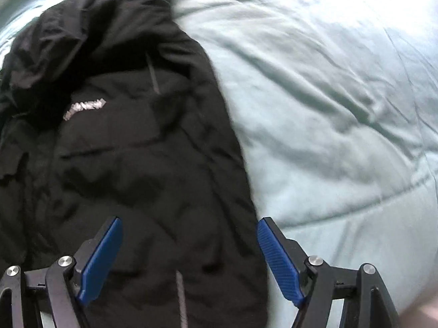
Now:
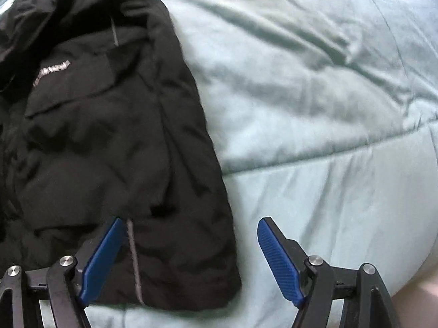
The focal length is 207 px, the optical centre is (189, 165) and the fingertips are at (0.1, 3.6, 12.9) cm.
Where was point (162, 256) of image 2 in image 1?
[208, 302]
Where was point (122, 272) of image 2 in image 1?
[168, 312]
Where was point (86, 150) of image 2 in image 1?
[132, 202]
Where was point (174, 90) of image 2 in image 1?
[225, 161]
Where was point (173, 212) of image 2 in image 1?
[220, 268]
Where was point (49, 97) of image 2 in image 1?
[86, 140]
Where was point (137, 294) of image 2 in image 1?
out of view
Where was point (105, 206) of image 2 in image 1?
[152, 257]
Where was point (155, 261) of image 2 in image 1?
[202, 306]
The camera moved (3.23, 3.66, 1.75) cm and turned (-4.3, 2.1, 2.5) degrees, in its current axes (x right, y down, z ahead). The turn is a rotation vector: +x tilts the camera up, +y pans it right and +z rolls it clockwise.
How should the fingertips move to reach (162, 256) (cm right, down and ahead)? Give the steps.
Same point in image 1: (208, 302)
Lens distortion: too large to triangulate
Depth by eye ~ 13.3 cm
Right of the camera ~ -1.9 cm
Down from the camera ~ 6.3 cm
From the fingertips = (right, down, depth) - fingertips = (-1.9, 6.3, 13.3) - (0.1, 3.6, 12.9) = (-2.0, 2.7, 0.4) cm
Between the fingers? no
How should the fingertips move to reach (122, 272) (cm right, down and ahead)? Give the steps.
Same point in image 1: (168, 312)
Lens distortion: too large to triangulate
Depth by eye ~ 14.2 cm
Right of the camera ~ -5.4 cm
Down from the camera ~ 8.5 cm
From the fingertips = (right, down, depth) - fingertips = (-5.4, 8.5, 14.2) - (0.1, 3.6, 12.9) = (-5.5, 4.9, 1.3) cm
Between the fingers? no
